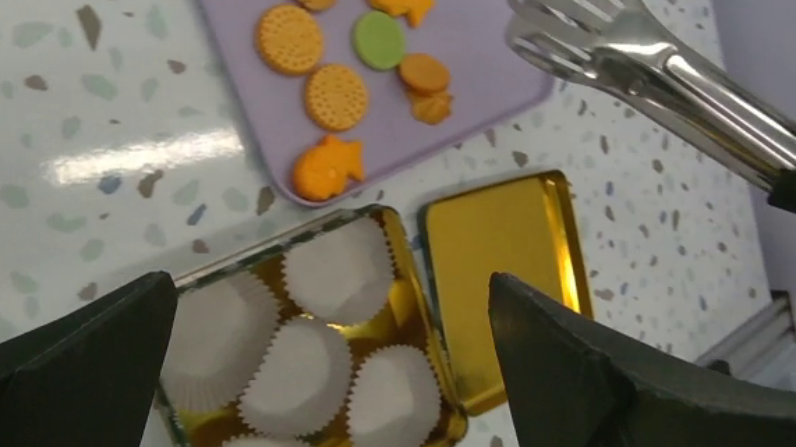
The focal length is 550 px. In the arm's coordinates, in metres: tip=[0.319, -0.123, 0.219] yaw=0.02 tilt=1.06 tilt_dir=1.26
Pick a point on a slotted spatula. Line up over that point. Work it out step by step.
Slotted spatula: pixel (583, 27)
Going straight down, the gripper lands at: (167, 269)
Offset right in the picture: about 0.171 m
Offset up in the picture: about 0.128 m
Picture right, in the arm's axes = (cos(yaw), sin(yaw)) = (cos(0.02), sin(0.02)) = (1.000, 0.020)
Picture up, in the arm's axes = (-sin(yaw), cos(yaw)) = (-0.020, 1.000)
Move = offset right * picture right + offset up * picture up = 0.171 * (1.000, 0.020) + 0.128 * (-0.020, 1.000) = (0.168, 0.131) m
Target = tip + move = (0.319, -0.123) + (0.168, 0.131) = (0.487, 0.008) m
Length of the move = sqrt(0.168^2 + 0.131^2) = 0.213 m
Lined up already (within 0.02 m)? 0.213 >= 0.02, so no
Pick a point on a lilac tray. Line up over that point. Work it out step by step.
Lilac tray: pixel (494, 85)
Going straight down, the gripper lands at: (167, 269)
Offset right in the picture: about 0.269 m
Offset up in the picture: about 0.159 m
Picture right, in the arm's axes = (cos(yaw), sin(yaw)) = (cos(0.02), sin(0.02)) = (1.000, 0.020)
Picture up, in the arm's axes = (-sin(yaw), cos(yaw)) = (-0.020, 1.000)
Move = offset right * picture right + offset up * picture up = 0.269 * (1.000, 0.020) + 0.159 * (-0.020, 1.000) = (0.266, 0.164) m
Target = tip + move = (0.319, -0.123) + (0.266, 0.164) = (0.585, 0.041) m
Length of the move = sqrt(0.266^2 + 0.164^2) = 0.312 m
Lined up already (within 0.02 m)? 0.312 >= 0.02, so no
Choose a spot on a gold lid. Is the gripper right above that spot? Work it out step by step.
Gold lid: pixel (512, 227)
Going straight down, the gripper lands at: (167, 269)
Offset right in the picture: about 0.291 m
Offset up in the picture: about 0.034 m
Picture right, in the arm's axes = (cos(yaw), sin(yaw)) = (cos(0.02), sin(0.02)) = (1.000, 0.020)
Picture up, in the arm's axes = (-sin(yaw), cos(yaw)) = (-0.020, 1.000)
Move = offset right * picture right + offset up * picture up = 0.291 * (1.000, 0.020) + 0.034 * (-0.020, 1.000) = (0.290, 0.040) m
Target = tip + move = (0.319, -0.123) + (0.290, 0.040) = (0.609, -0.083) m
Length of the move = sqrt(0.290^2 + 0.040^2) = 0.293 m
Lined up (within 0.02 m)? 0.293 >= 0.02, so no
